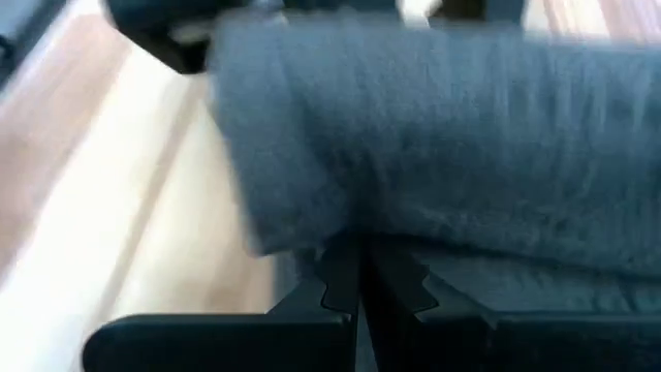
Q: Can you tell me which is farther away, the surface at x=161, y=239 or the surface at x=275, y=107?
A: surface at x=161, y=239
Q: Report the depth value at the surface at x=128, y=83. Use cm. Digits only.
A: 15.9
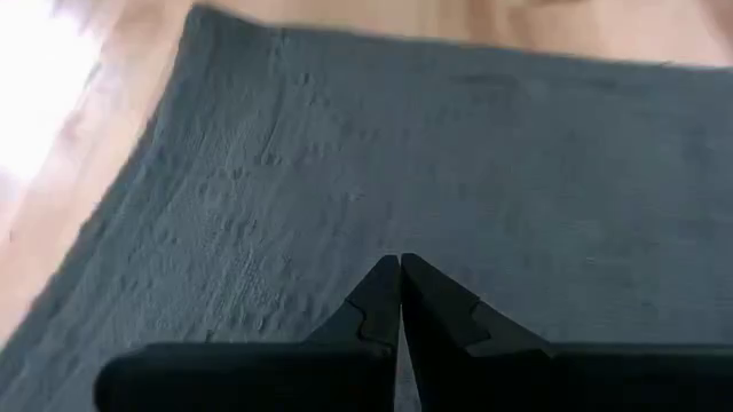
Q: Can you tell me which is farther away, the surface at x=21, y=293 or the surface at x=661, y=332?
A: surface at x=21, y=293
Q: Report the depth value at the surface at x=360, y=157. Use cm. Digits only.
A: 15.8
